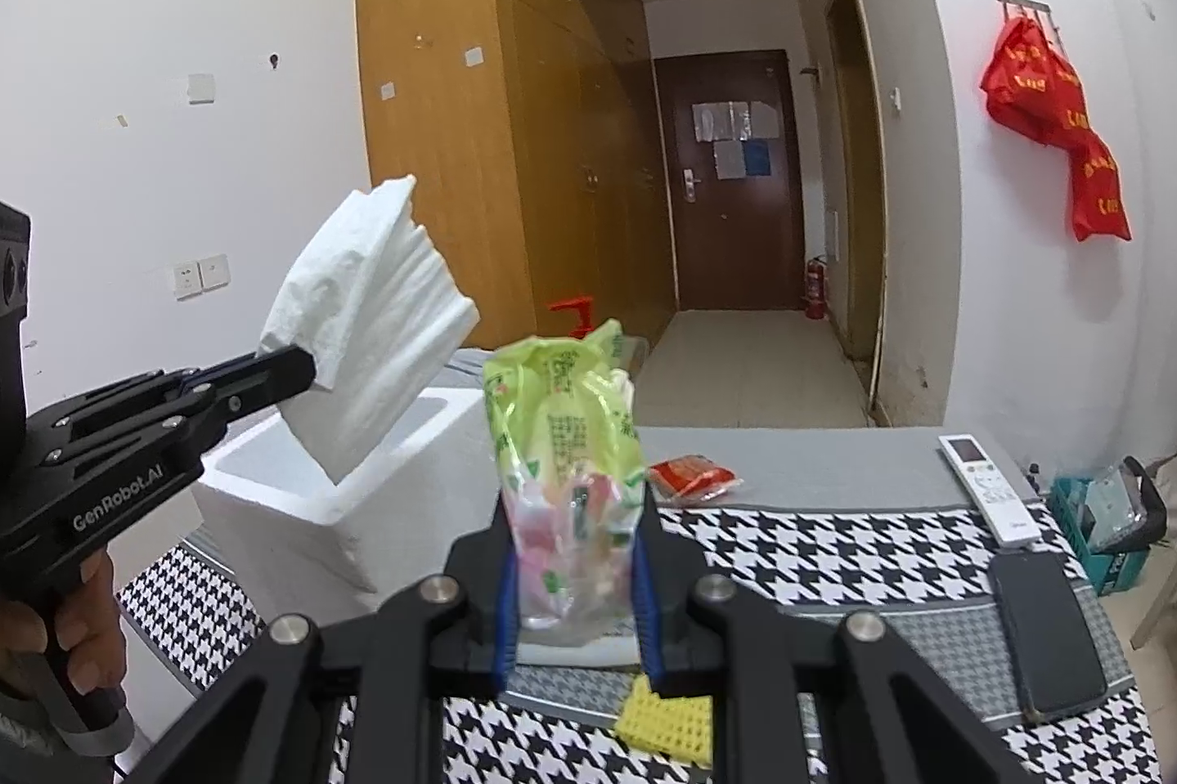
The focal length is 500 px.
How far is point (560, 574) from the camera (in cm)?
9.9
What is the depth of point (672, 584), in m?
0.083
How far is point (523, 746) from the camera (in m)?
0.240
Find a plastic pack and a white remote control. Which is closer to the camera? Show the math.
Plastic pack: pixel (572, 470), depth ≈ 10.8 cm
White remote control: pixel (963, 455), depth ≈ 40.9 cm
Comparison: 10.8 < 40.9
Closer: plastic pack
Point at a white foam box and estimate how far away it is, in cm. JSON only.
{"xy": [312, 548], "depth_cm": 23.4}
